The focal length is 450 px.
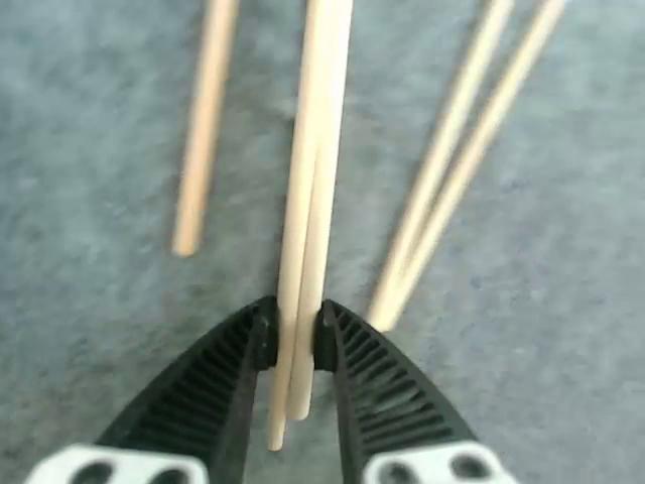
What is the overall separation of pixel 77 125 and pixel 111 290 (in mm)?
47

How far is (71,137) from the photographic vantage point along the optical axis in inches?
4.65

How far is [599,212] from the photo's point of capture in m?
0.203

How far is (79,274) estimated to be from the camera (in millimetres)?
129

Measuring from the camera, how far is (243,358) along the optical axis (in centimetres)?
10.7

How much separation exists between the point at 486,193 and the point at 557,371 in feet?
0.334

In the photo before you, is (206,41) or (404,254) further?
(404,254)

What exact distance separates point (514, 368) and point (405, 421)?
13.4 centimetres

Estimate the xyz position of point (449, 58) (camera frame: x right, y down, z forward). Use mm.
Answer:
(41, -63, 157)

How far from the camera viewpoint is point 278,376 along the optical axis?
0.138 metres

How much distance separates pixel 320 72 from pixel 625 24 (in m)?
0.144

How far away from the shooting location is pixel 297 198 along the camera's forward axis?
125mm

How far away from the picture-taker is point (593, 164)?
19.5 centimetres

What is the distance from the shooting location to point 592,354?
8.80 inches

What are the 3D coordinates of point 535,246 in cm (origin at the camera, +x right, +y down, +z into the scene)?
(8.6, 0.1, 19.2)

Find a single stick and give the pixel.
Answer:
[208,121]

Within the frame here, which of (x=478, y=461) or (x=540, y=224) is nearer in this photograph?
(x=478, y=461)

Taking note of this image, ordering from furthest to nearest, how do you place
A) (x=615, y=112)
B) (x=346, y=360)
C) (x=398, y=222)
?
(x=615, y=112)
(x=398, y=222)
(x=346, y=360)
